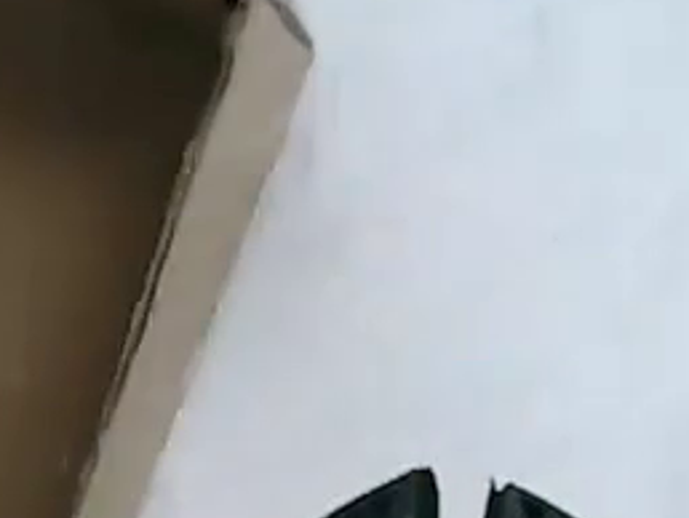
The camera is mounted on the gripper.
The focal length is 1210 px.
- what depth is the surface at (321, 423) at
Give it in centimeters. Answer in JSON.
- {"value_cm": 19.3}
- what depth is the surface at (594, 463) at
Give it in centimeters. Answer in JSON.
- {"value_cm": 18.8}
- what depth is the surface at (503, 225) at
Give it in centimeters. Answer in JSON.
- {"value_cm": 18.9}
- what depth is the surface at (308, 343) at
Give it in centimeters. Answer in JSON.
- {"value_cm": 19.3}
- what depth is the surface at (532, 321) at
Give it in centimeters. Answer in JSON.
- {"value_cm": 18.8}
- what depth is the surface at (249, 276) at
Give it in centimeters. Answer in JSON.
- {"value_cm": 19.4}
